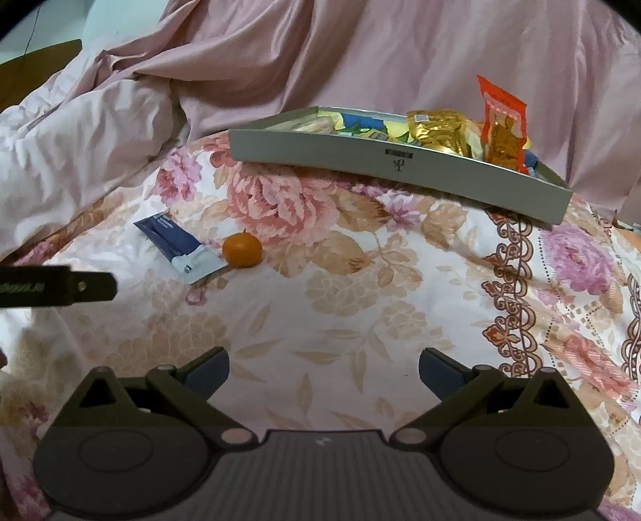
larger camera distance the floral bedspread at x=361, y=289 or the surface at x=282, y=242 = the surface at x=282, y=242
camera range to the gold packet at x=441, y=128 = 246 millimeters
depth reading for the upright red packet at x=503, y=120 = 250 millimeters
farther target (the surface at x=476, y=105, the grey tray at x=401, y=164) = the surface at x=476, y=105
